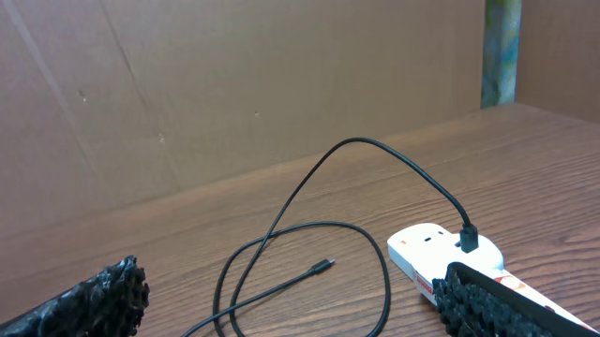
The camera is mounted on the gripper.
* **farther from camera (point (408, 117) vs point (92, 61)):** point (408, 117)
* **farther from camera (point (598, 218) vs point (281, 95)):** point (281, 95)
* **farther from camera (point (167, 118) vs point (488, 235)):** point (167, 118)
* **depth at point (163, 36):** 20.5 inches
* **point (92, 61) → point (598, 218) length:** 29.3 inches
* **dist point (408, 117) to point (163, 36):** 19.4 inches
